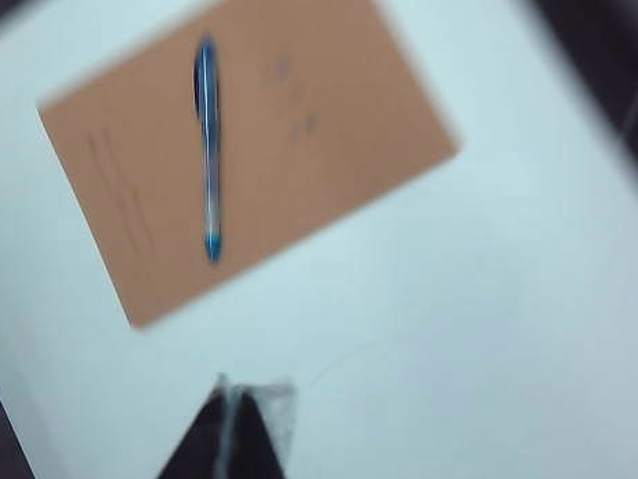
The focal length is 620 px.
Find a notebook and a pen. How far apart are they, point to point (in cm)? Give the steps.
Notebook: pixel (332, 136), depth ~ 42.0 cm
Pen: pixel (209, 151), depth ~ 42.8 cm
Difference in the image plane ~ 8.5 cm
Depth difference = 42.8 - 42.0 = 0.8 cm
Total distance = sqrt(difference in the image plane**2 + depth difference**2) = sqrt(8.5**2 + 0.8**2) = 8.5 cm
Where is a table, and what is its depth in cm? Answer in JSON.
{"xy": [430, 301], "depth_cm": 40.0}
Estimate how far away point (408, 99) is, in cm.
41.3
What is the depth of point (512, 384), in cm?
38.4
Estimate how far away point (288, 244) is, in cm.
41.8
